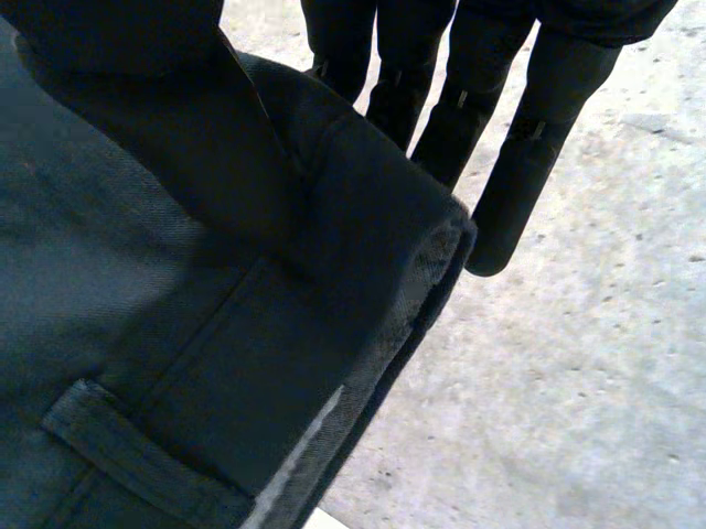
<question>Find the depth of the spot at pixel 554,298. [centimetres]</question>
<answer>47.6 centimetres from the camera.</answer>
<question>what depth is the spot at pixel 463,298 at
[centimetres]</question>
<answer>It's about 50.3 centimetres away.</answer>
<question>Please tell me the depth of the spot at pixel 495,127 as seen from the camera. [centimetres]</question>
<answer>Depth: 52.9 centimetres.</answer>
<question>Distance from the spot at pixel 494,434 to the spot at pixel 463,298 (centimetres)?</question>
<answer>I get 15.5 centimetres.</answer>
